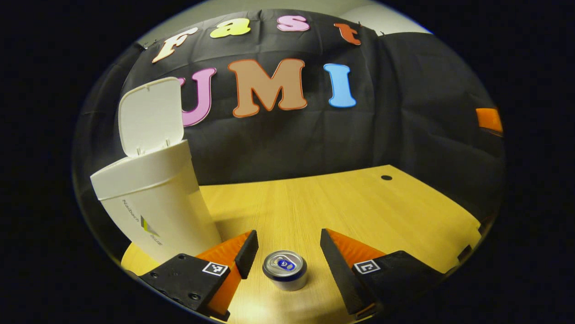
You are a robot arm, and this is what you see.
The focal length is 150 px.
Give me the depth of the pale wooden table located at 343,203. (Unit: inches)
16.3 in from the camera.

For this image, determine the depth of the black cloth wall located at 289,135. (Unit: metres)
0.613 m from the camera.

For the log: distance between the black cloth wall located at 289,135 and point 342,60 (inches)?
20.1 in or so.

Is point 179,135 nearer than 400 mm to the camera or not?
Yes.

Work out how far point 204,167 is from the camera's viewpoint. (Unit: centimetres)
Roughly 61.5 cm from the viewpoint.

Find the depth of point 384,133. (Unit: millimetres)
I'd say 636 mm.

